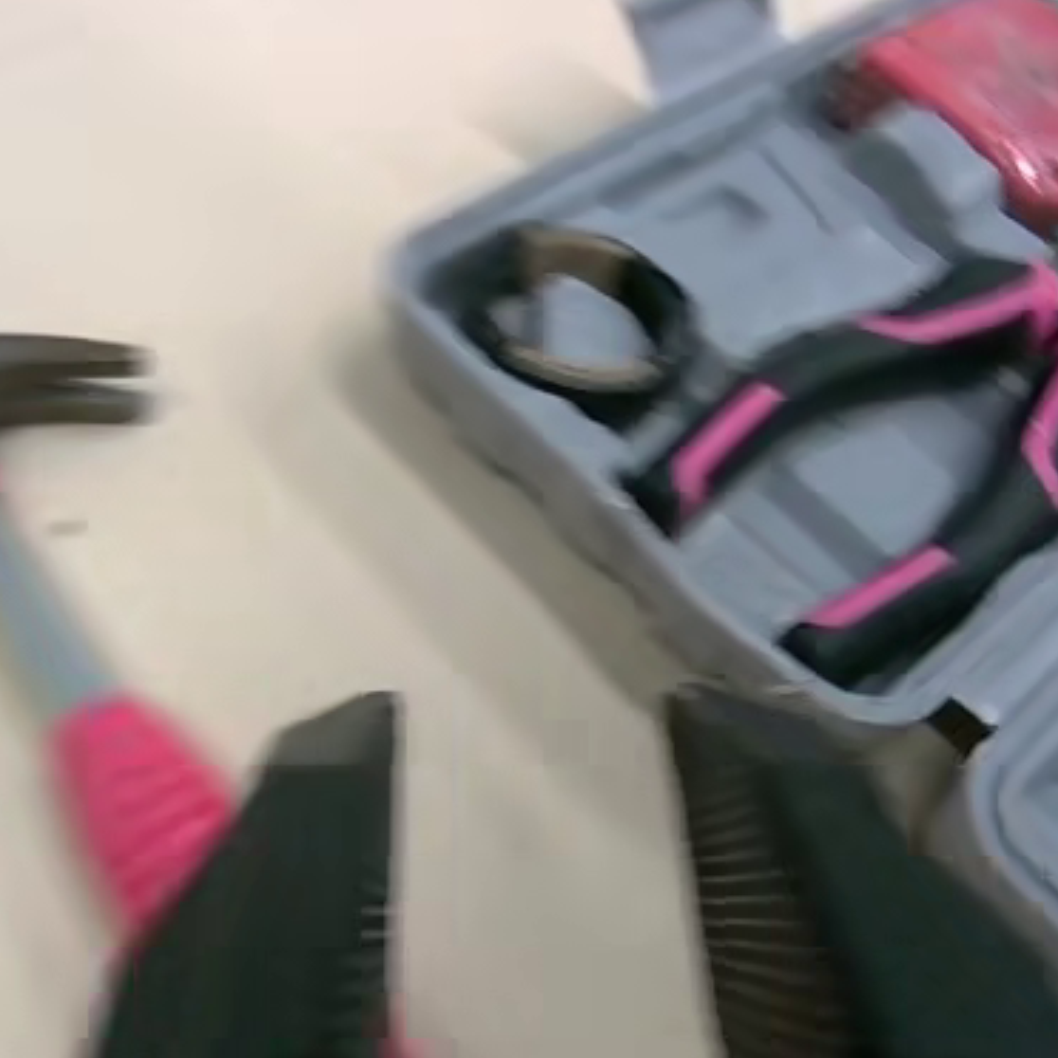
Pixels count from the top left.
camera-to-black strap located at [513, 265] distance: 218 mm
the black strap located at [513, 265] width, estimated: 49 mm
